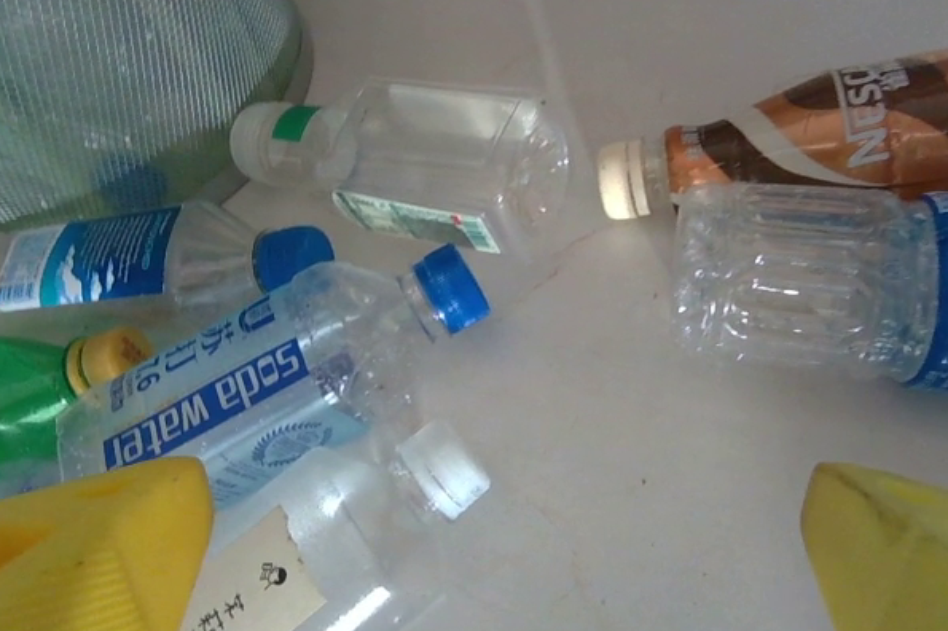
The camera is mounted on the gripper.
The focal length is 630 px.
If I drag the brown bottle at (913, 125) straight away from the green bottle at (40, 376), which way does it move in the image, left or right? Right.
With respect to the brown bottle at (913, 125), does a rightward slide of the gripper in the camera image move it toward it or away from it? Toward it.
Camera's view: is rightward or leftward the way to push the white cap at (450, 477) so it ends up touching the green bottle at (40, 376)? Leftward.
